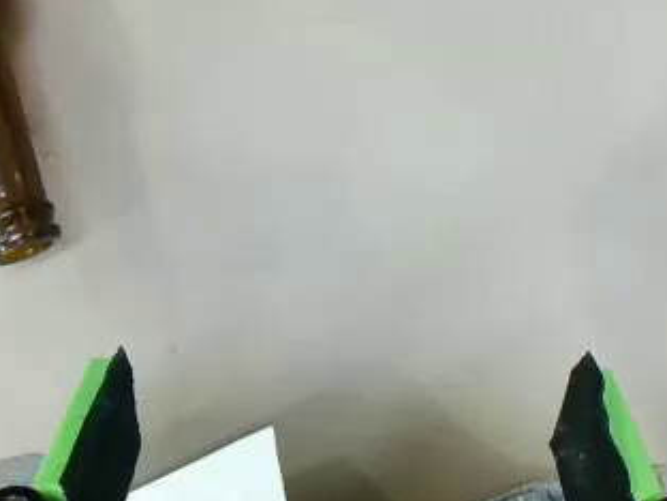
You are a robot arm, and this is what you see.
- Checking: how far is pixel (1, 178) from pixel (176, 187) (cm)? Just the number.
= 5.8
- Give me the range from the camera to pixel (1, 178). [cm] Just the number.
= 21.6
- Less than 50 cm between the lens and pixel (422, 465)? (Y/N)
= Y
- Under 50 cm from the camera, pixel (176, 187)? (Y/N)
= Y
